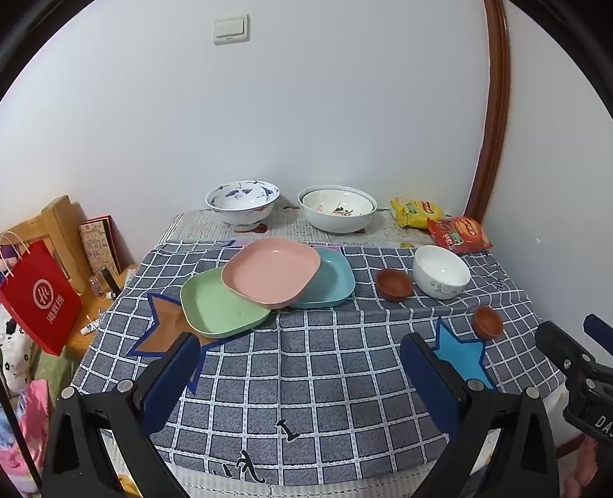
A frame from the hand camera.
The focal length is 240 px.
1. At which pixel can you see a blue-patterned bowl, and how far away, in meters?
242,201, 0.623 meters
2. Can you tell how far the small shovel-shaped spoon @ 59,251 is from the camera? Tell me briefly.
No small shovel-shaped spoon in view, so I can't say.
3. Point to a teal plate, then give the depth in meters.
328,282, 0.430 meters
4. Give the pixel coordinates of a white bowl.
441,271
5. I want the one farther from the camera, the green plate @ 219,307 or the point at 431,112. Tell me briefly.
Farther: the point at 431,112
